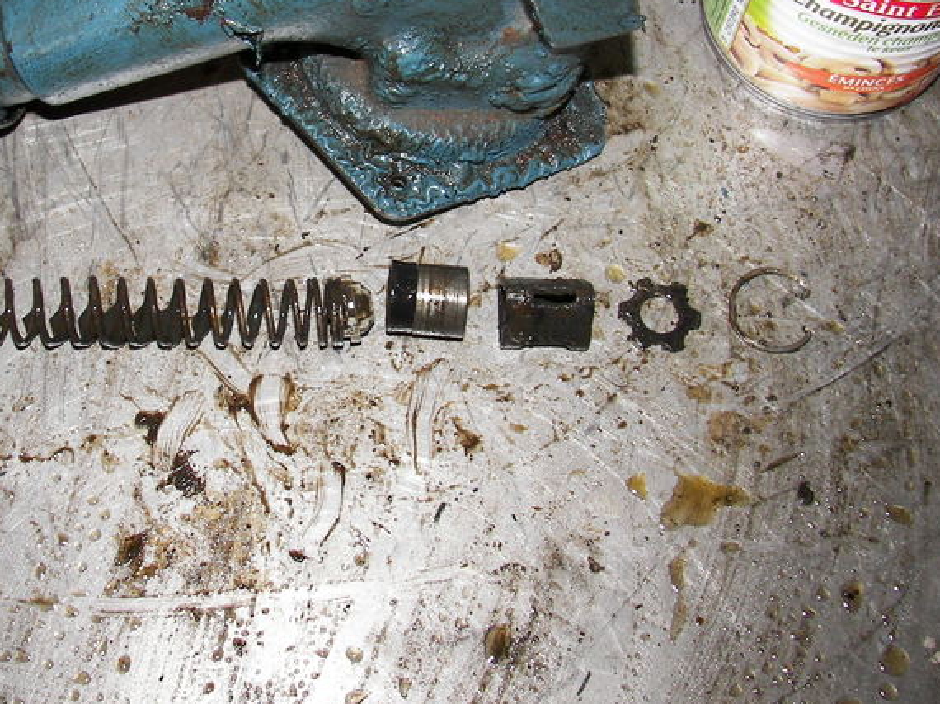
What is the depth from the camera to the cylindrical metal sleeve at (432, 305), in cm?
49.2
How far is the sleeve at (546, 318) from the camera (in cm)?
48.8
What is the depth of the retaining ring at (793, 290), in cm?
49.4
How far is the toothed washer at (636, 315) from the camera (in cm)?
49.6
